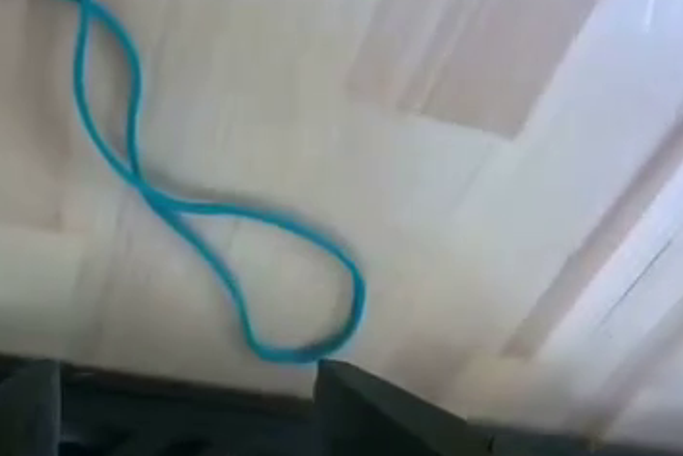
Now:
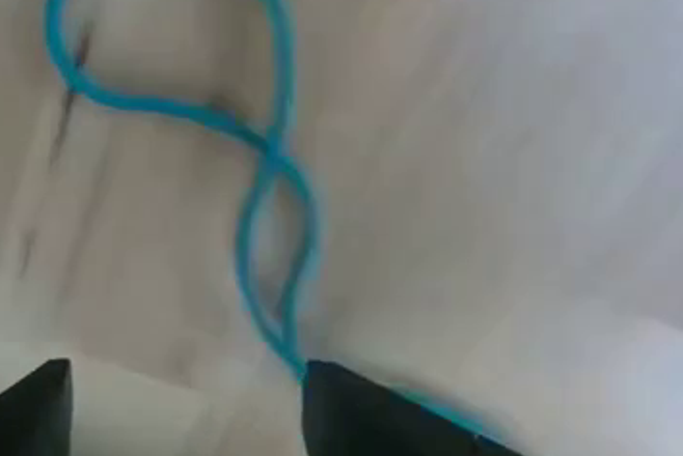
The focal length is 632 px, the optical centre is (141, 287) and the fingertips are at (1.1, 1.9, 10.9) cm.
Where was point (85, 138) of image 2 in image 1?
out of view
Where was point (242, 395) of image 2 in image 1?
[113, 227]
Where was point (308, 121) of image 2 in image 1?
out of view
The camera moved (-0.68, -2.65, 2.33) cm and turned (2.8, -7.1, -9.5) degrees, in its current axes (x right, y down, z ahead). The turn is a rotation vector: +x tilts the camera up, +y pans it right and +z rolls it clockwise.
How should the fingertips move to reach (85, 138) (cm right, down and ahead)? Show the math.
Same point in image 1: out of view, so can't triangulate
Depth by eye ≈ 10.0 cm
Right of the camera = (x - centre x) × depth / focal length = (85 - 141) × 10.0 / 632 = -0.9 cm
Down from the camera = (y - centre y) × depth / focal length = (138 - 287) × 10.0 / 632 = -2.4 cm
Offset = (right, down, depth) - fingertips = (-0.9, -2.4, 10.0) - (1.1, 1.9, 10.9) = (-2.0, -4.3, -0.9) cm
Between the fingers? no
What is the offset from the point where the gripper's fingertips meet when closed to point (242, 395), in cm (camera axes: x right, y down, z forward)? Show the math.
Same point in image 1: (113, 227)
Lens distortion: small
Corrected for the turn = (113, 227) rotated by (-2.8, 7.1, 9.5) degrees = (199, 261)
Disparity in y = 261 - 395 = -134 px
Pixels from centre = 261 - 287 = -26 px
Depth = (focal length × move down - pixels from centre × move ahead) / disparity = (632 × (-2.65) - (-26) × 2.33) / (-134) = (-1674.8 - (-60.58)) / (-134) = -1614.22 / (-134) = 12.0 cm
Right of the camera = (x - centre x) × depth / focal length = (242 - 141) × 12.0 / 632 = 1.9 cm
Down from the camera = (y - centre y) × depth / focal length = (395 - 287) × 12.0 / 632 = 2.1 cm
Offset = (right, down, depth) - fingertips = (1.9, 2.1, 12.0) - (1.1, 1.9, 10.9) = (0.8, 0.2, 1.1) cm
Between the fingers? maybe
